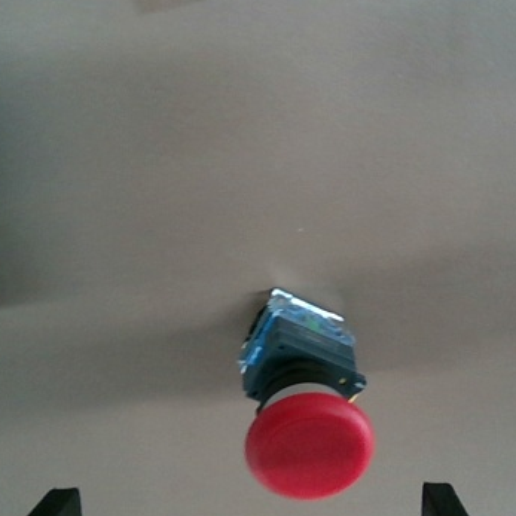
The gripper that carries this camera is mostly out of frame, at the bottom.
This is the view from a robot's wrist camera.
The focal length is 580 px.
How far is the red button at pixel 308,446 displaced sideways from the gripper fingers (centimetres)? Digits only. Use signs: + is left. -1.5
